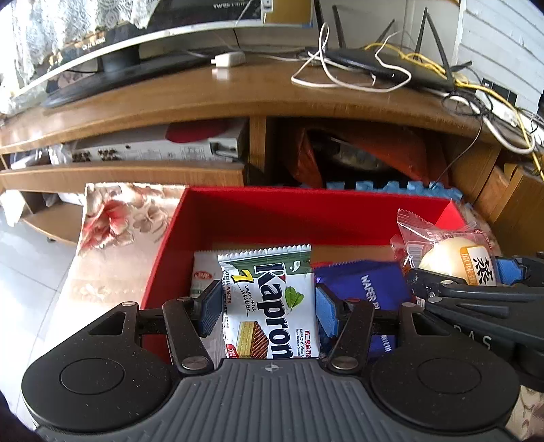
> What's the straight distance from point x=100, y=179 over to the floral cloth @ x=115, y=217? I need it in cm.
7.7
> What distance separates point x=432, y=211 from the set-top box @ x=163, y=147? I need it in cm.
34.9
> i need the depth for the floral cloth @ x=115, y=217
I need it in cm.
29.7
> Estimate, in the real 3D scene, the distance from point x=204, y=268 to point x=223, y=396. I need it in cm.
18.7
